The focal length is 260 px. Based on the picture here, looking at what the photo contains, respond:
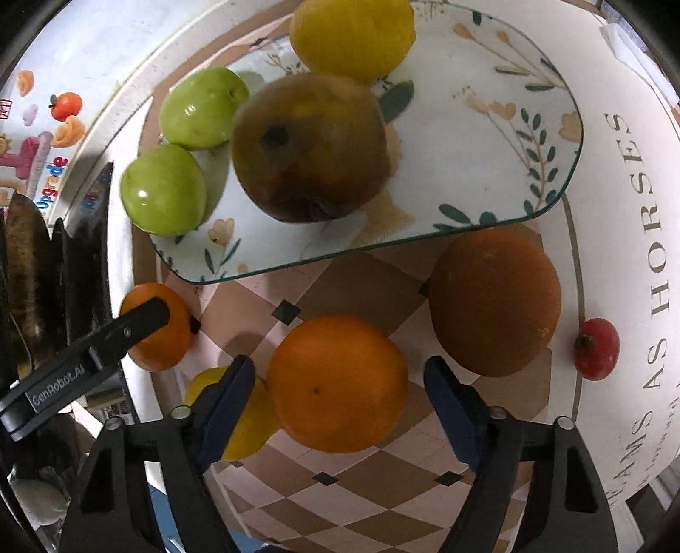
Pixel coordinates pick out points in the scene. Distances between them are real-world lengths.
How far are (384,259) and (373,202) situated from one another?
2.8cm

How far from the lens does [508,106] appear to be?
9.2 cm

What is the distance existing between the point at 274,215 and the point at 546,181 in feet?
0.38

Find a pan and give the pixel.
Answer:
(21, 277)

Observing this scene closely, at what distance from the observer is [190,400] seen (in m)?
0.12

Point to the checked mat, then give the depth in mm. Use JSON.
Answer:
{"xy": [352, 501], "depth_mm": 141}

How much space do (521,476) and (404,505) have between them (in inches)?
3.23

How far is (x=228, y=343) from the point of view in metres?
0.16

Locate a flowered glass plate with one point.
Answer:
[488, 127]

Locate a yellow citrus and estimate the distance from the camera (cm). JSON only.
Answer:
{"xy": [251, 420], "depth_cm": 11.7}

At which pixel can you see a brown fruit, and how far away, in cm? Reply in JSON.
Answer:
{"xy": [310, 149], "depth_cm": 6.9}

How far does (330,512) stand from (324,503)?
0.038ft

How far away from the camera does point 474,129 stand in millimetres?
101

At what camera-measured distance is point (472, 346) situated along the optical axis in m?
0.08

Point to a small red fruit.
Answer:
(595, 348)

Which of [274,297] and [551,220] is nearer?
[551,220]

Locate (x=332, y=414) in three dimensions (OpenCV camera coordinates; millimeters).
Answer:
(-2, 47, 90)

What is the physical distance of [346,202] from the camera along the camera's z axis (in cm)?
9.0

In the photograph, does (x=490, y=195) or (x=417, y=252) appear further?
(x=417, y=252)

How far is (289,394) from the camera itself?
9.6 centimetres

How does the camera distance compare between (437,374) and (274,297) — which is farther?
(274,297)

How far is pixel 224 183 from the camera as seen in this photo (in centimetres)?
14.9

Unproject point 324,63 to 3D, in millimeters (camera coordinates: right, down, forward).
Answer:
(-6, -106, 90)
